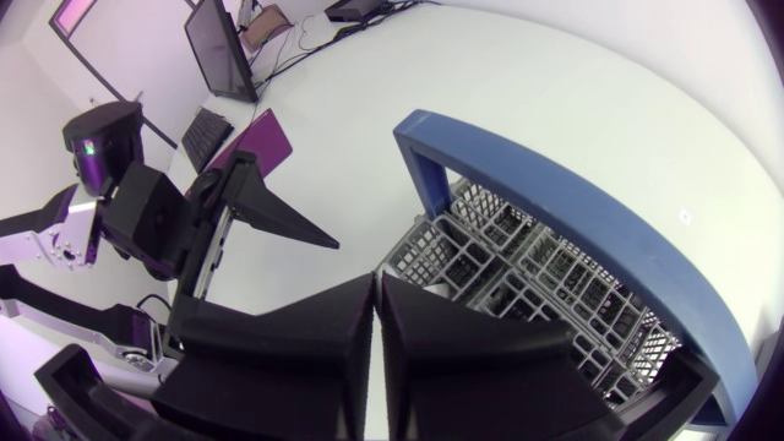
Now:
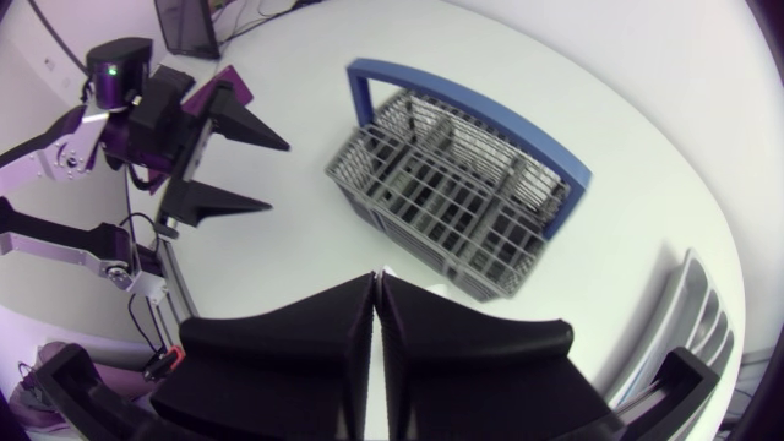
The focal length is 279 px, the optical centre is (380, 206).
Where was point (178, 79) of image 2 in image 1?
[215, 125]
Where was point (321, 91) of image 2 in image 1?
[372, 142]
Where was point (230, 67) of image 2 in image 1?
[269, 112]
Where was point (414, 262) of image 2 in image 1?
hidden
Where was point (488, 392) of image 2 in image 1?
on the gripper
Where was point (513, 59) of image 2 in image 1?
[604, 84]
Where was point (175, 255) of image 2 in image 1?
hidden
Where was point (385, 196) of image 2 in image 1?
hidden
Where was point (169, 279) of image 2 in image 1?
hidden
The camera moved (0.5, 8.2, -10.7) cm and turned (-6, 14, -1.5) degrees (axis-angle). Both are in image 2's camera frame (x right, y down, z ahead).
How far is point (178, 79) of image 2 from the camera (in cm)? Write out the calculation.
Same point in image 1: (215, 125)
Lens distortion: too large to triangulate
Depth ≈ 64.7 cm
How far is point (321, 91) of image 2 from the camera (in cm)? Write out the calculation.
Same point in image 1: (372, 142)
Lens distortion: too large to triangulate
Depth ≈ 50.5 cm
